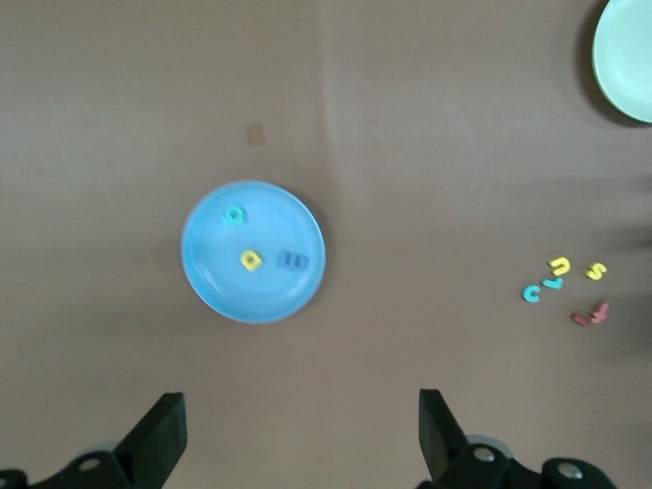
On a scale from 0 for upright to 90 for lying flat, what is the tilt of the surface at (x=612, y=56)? About 84°.
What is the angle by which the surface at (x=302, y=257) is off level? About 5°.
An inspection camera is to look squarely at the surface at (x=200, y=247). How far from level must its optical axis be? About 64°.
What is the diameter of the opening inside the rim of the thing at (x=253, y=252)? About 188 mm.
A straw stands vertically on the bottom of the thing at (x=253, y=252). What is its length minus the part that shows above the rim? About 20 mm.
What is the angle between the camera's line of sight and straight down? About 9°.
